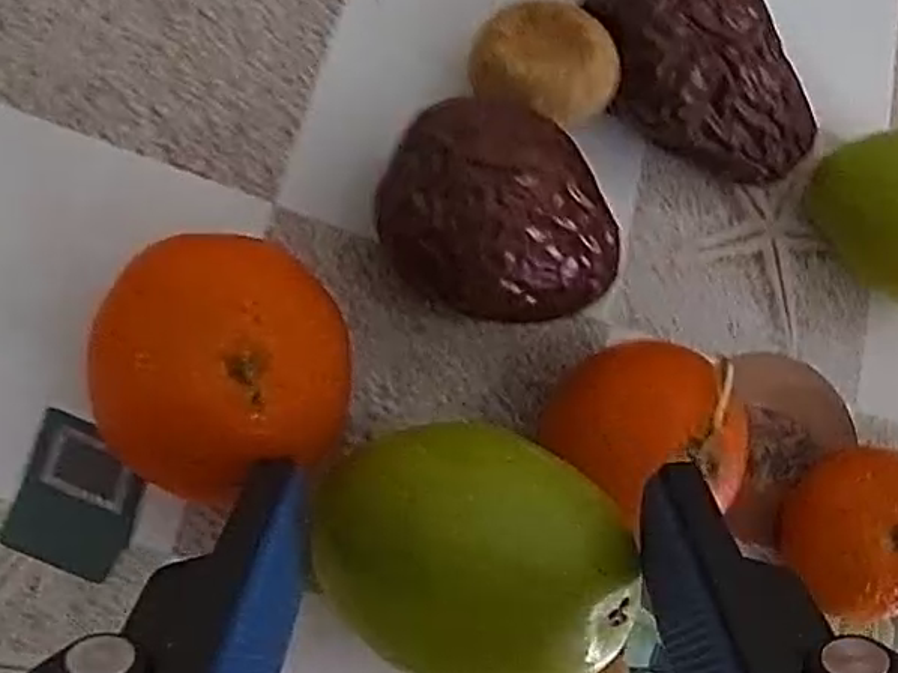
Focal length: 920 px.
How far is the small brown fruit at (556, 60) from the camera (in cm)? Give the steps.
Physical size ≈ 2.7 cm
Endpoints: (474, 31), (619, 83)
Size in pixels = √((619 - 474)² + (83 - 31)²) = 154 px
Depth = focal length × physical size / size in pixels = 920 × 2.7 / 154 = 16.1 cm
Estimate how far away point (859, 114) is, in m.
0.208
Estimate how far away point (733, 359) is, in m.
0.183
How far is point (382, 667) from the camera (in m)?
0.147
